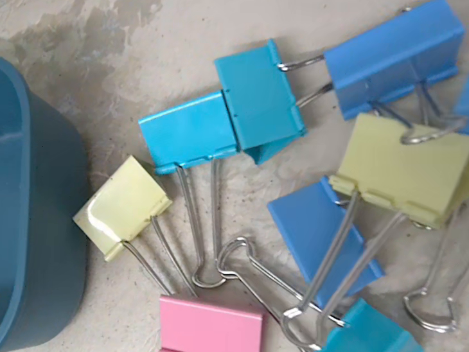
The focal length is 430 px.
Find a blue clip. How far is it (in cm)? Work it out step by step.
Location: (405, 52)
Edges: (382, 23), (412, 91)
Span in the image = √((412 − 382)² + (91 − 23)²) = 74 px
True span ≈ 3.3 cm
Depth = focal length × true span ÷ span in the image = 430 × 3.3 ÷ 74 = 19.2 cm
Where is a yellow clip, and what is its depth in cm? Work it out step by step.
Location: (131, 199)
Edges: (89, 237), (152, 178)
Span in the image = √((152 − 89)² + (237 − 178)²) = 86 px
True span ≈ 4.9 cm
Depth = focal length × true span ÷ span in the image = 430 × 4.9 ÷ 86 = 24.5 cm
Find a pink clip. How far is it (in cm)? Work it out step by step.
Location: (212, 335)
Edges: (160, 327), (260, 346)
Span in the image = √((260 − 160)² + (346 − 327)²) = 102 px
True span ≈ 5.3 cm
Depth = focal length × true span ÷ span in the image = 430 × 5.3 ÷ 102 = 22.3 cm
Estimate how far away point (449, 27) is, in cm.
17.4
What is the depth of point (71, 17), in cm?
31.0
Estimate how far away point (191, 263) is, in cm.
24.4
